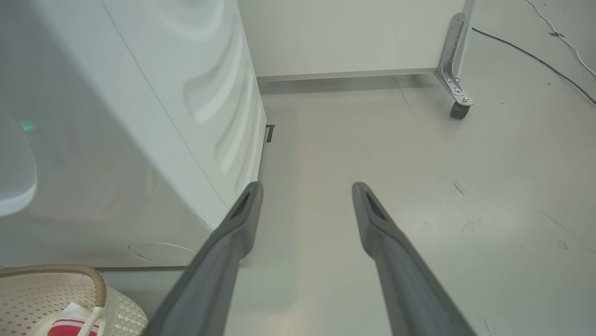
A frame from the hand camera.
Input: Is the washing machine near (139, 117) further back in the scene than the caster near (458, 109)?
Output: no
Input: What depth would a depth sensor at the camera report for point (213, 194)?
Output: 31.3 cm
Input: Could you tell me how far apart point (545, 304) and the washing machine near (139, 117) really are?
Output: 59.8 cm
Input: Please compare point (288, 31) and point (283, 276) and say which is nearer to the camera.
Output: point (283, 276)
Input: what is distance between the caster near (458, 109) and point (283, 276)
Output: 63.4 cm
